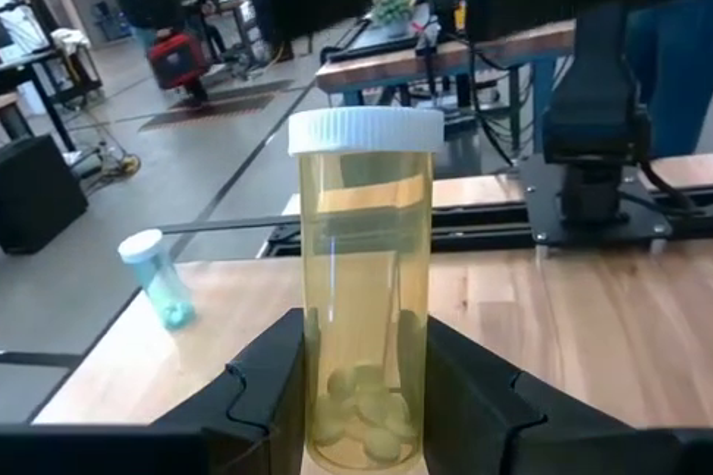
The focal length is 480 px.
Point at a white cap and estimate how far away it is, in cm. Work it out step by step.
Pixel: (345, 129)
Edge pixels: (289, 131), (443, 128)
Size in the image = sqrt((443 - 289)^2 + (131 - 128)^2) = 154 px
Physical size: about 2.7 cm
Depth = focal length * physical size / size in the image = 480 * 2.7 / 154 = 8.4 cm
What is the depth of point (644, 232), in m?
0.46
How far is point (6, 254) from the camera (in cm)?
303.2
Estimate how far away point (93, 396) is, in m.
0.27
